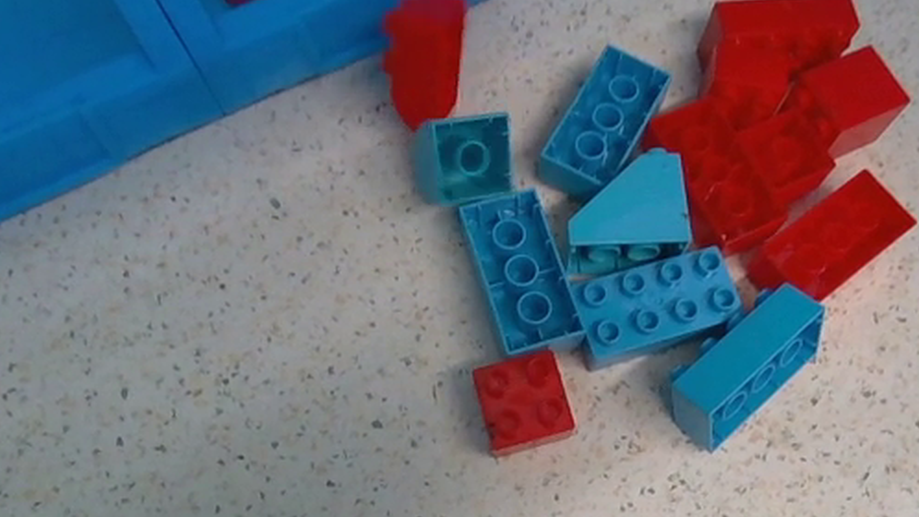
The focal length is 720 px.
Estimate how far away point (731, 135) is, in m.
0.30
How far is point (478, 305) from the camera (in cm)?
29.5
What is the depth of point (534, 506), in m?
0.27
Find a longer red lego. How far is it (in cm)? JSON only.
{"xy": [425, 26], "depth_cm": 27.0}
